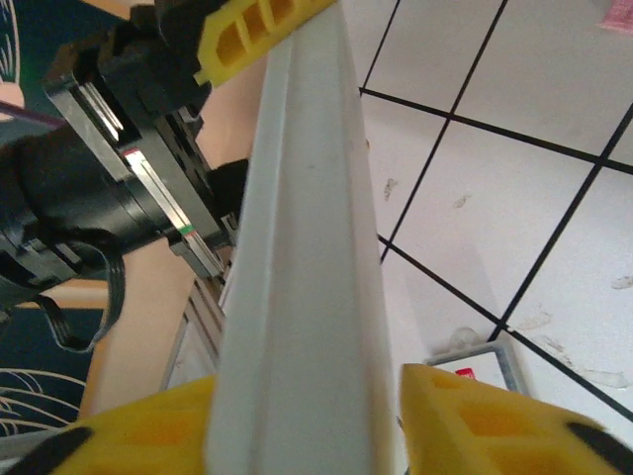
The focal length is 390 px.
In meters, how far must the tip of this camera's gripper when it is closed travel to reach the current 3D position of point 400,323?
0.20

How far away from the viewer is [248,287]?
75 mm

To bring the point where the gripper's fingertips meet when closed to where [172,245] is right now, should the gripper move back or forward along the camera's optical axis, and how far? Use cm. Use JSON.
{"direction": "forward", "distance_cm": 6.4}

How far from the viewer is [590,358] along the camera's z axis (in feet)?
0.62

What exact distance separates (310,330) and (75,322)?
0.55 metres

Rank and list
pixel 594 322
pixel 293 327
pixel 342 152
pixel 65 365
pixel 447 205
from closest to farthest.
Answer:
pixel 293 327 < pixel 342 152 < pixel 594 322 < pixel 447 205 < pixel 65 365

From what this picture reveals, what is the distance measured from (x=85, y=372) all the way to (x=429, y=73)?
573mm

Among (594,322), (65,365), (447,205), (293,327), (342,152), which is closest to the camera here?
(293,327)

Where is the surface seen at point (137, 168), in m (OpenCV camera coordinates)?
(-0.060, -0.024, 0.130)

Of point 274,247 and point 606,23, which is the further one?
point 606,23

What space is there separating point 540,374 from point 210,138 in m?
0.43

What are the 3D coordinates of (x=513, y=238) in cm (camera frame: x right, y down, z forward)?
(11.4, -0.2, 22.5)

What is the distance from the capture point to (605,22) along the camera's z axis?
200mm

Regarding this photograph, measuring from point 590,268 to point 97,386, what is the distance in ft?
2.04

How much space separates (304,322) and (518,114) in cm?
22.2

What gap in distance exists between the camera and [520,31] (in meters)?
0.23

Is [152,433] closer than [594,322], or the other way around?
[152,433]

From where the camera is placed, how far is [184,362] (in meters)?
0.56

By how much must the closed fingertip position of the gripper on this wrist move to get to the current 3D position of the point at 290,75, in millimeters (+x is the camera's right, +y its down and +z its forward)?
(-10, -84, 24)

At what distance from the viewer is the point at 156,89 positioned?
4.61 inches

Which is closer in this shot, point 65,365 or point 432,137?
point 432,137

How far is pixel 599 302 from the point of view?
0.19 meters

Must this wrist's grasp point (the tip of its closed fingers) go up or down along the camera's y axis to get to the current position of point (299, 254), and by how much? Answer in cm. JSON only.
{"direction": "up", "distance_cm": 3.2}

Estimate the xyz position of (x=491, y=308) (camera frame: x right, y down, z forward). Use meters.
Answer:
(0.103, 0.039, 0.230)

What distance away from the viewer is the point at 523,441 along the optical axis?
58 millimetres

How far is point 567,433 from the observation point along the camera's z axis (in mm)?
59
